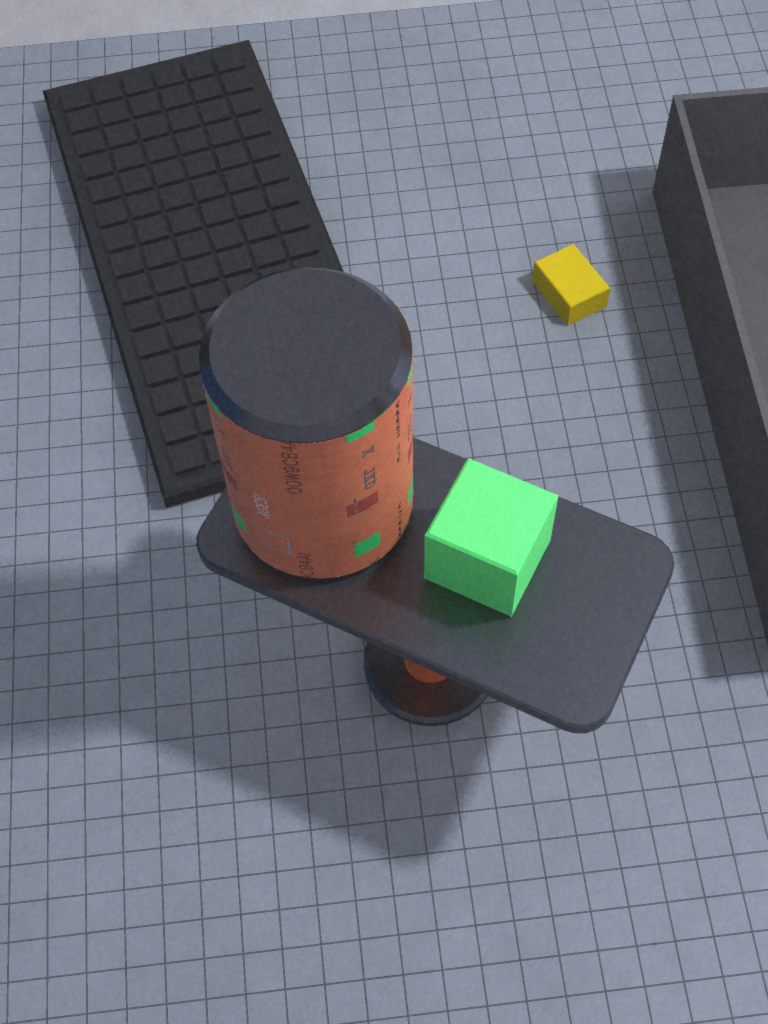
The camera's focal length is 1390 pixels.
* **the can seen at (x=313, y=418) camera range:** 0.462 meters
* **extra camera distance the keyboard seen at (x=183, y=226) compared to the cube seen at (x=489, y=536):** 0.259 meters
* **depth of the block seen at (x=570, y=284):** 0.754 meters
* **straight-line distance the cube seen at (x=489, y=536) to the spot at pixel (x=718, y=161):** 0.367 meters
